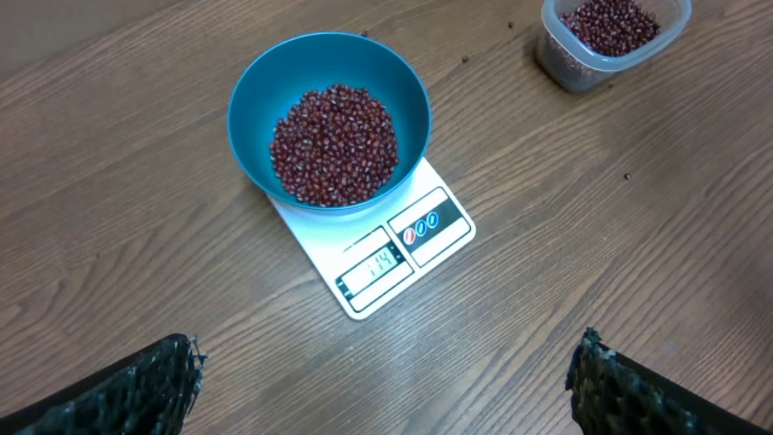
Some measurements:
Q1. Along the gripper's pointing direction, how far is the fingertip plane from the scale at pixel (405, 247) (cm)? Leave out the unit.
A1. 25.8

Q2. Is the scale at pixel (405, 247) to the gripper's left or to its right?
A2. right

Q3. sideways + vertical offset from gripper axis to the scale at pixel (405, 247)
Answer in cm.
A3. right: 1.7, then down: 11.9

